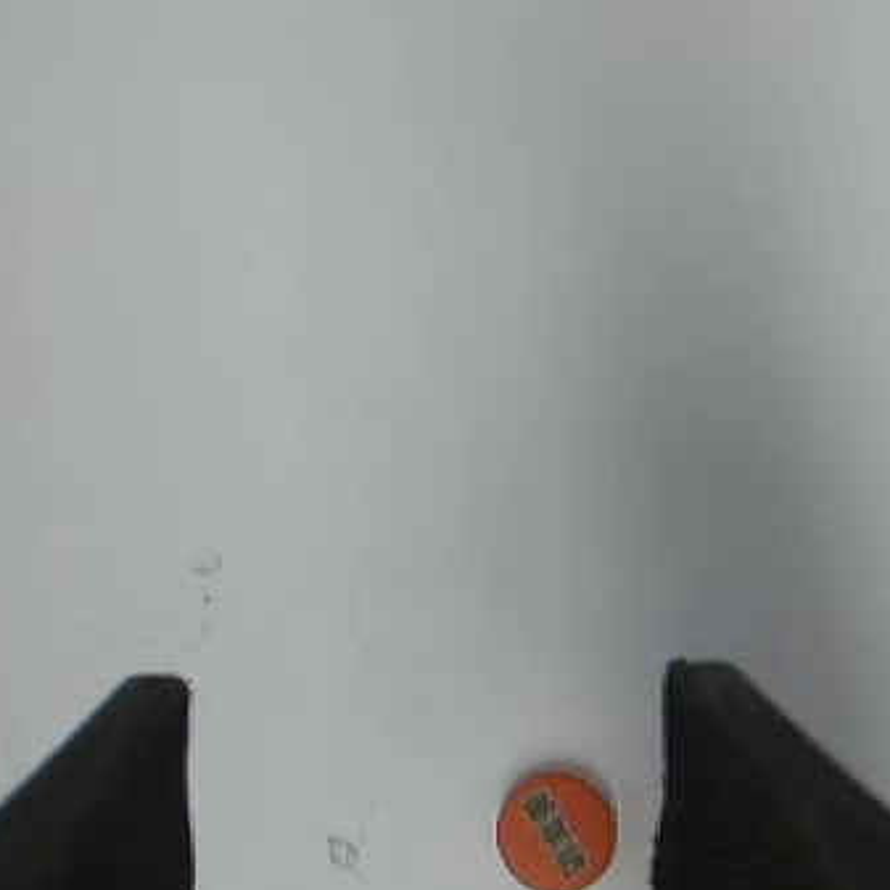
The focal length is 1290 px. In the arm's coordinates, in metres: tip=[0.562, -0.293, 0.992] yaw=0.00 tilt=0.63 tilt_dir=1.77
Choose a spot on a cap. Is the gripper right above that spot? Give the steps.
Cap: at (555, 827)
Going straight down, the gripper lands at: (531, 752)
Error right in the image ≈ 0.006 m
Error up in the image ≈ -0.018 m
Image right, in the arm's axes = (cos(yaw), sin(yaw)) = (cos(0.00), sin(0.00)) = (1.000, 0.000)
Image up, in the arm's axes = (-sin(yaw), cos(yaw)) = (0.000, 1.000)
Move = error right · image right + error up · image up = 0.006 · (1.000, 0.000) + (-0.018) · (0.000, 1.000) = (0.006, -0.018) m
Goal = tip + move = (0.562, -0.293) + (0.006, -0.018) = (0.568, -0.311) m
Distance to move = √(0.006² + (-0.018)²) = 0.019 m
Lined up (within 0.02 m)? 0.019 < 0.02, so yes
